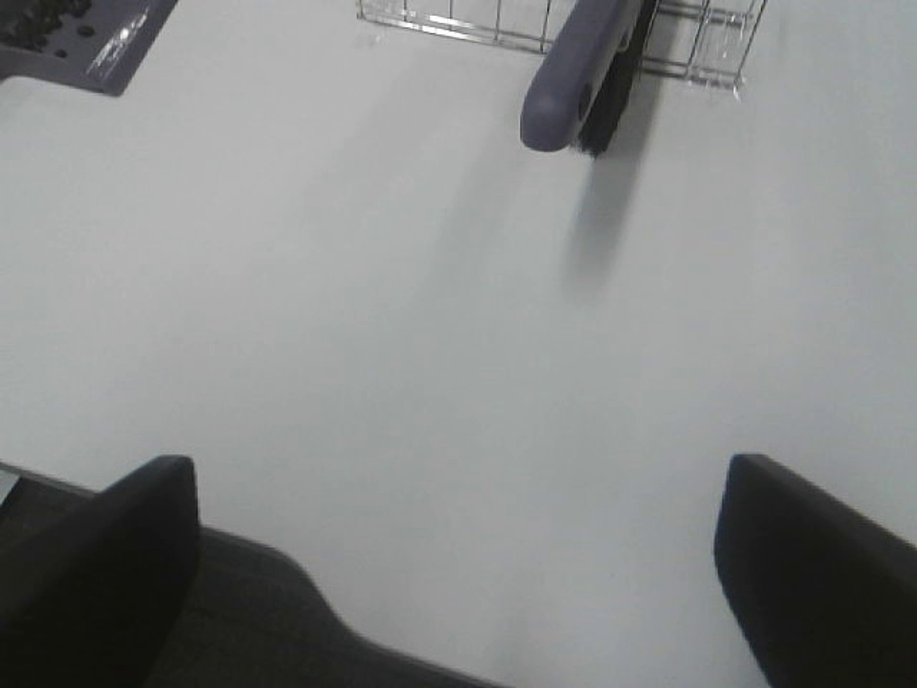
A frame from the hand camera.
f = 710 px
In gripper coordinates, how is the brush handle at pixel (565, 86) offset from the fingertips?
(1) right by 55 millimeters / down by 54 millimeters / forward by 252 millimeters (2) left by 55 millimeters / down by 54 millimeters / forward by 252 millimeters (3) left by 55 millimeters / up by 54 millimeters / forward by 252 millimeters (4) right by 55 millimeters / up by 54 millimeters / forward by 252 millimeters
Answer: 4
